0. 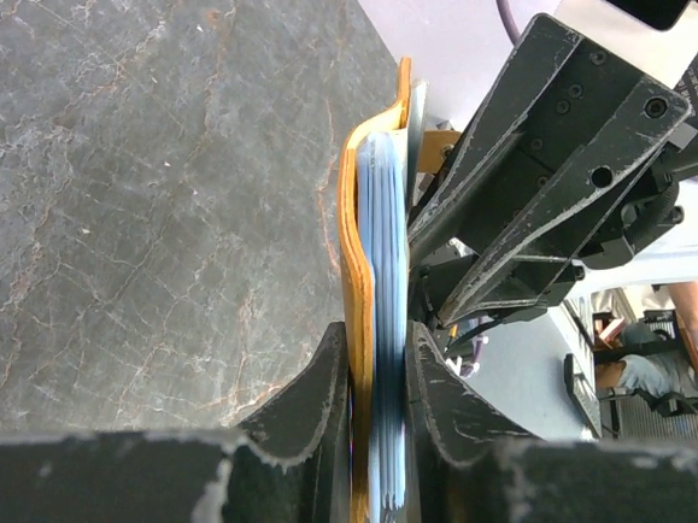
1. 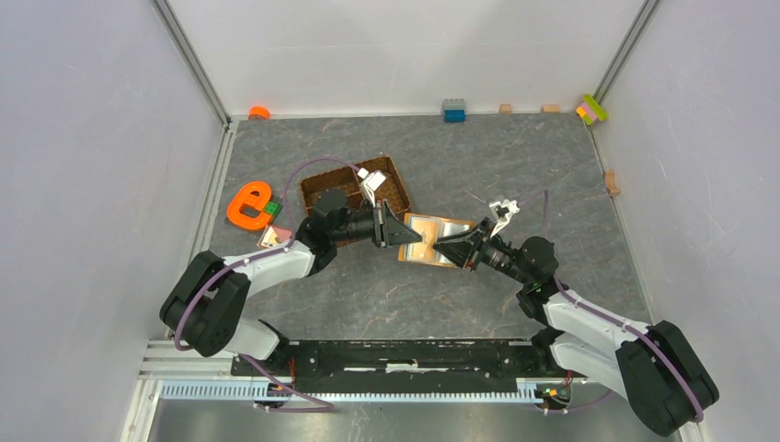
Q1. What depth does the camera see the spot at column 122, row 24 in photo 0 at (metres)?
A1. Roughly 0.332 metres.

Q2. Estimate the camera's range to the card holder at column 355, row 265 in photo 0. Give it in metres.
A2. It's 0.120 metres away.

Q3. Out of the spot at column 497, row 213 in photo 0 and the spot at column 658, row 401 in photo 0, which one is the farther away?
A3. It's the spot at column 658, row 401 in photo 0.

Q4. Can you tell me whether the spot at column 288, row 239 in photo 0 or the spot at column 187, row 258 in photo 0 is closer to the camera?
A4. It's the spot at column 187, row 258 in photo 0.

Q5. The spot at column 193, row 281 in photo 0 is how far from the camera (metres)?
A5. 0.320 metres, roughly.

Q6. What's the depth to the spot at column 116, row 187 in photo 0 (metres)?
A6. 0.297 metres or so.

